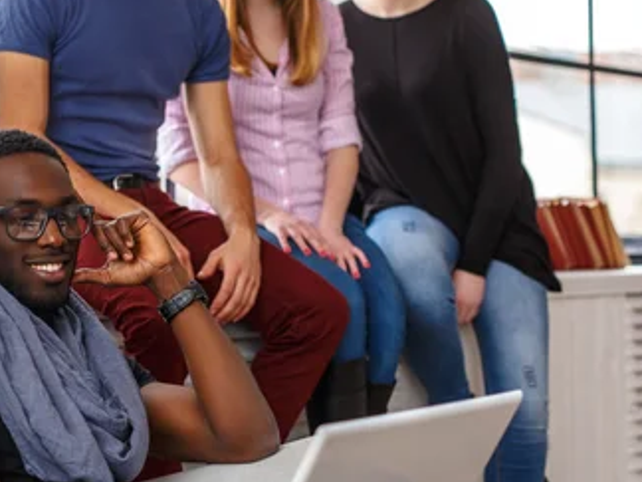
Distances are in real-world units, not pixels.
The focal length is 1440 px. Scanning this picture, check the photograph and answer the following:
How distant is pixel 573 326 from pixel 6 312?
2.22 m

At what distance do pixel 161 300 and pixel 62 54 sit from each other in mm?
640

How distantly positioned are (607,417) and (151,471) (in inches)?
78.4

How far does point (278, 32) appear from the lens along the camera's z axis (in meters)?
2.81

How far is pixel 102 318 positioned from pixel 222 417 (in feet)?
1.59

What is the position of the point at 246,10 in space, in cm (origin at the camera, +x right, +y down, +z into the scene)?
(-14, -45, 280)

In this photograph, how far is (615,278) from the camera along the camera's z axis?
373cm

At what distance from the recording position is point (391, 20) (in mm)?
3112

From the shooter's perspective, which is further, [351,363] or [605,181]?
[605,181]

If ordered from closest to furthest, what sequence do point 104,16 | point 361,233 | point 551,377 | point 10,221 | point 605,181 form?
1. point 10,221
2. point 104,16
3. point 361,233
4. point 551,377
5. point 605,181

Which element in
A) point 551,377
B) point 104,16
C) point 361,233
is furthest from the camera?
point 551,377

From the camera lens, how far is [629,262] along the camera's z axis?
14.5 feet

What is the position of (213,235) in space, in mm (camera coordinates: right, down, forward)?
(-183, -10, 2427)

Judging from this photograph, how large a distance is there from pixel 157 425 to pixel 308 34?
111cm

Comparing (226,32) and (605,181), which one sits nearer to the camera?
(226,32)

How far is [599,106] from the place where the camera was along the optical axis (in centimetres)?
460

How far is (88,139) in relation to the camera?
2364mm

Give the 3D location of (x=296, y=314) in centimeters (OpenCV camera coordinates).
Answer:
(-4, 12, 240)

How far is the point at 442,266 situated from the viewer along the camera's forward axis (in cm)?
294

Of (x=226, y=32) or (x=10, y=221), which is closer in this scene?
(x=10, y=221)

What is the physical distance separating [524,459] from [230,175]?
0.99 m

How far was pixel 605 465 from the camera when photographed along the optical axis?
12.2ft

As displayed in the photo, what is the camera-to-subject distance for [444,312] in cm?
292
